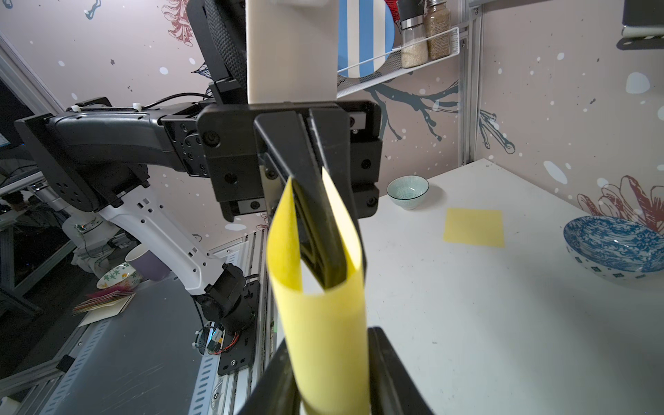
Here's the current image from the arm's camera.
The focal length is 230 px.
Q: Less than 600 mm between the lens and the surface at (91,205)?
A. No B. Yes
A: B.
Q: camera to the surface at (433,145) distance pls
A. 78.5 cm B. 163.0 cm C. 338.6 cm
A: A.
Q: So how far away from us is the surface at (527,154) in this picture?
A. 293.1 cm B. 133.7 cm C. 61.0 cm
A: C.
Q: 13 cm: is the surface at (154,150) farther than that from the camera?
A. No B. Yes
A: B.
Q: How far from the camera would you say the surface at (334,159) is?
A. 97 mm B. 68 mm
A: A.
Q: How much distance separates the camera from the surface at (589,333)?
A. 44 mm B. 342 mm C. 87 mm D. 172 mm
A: B.
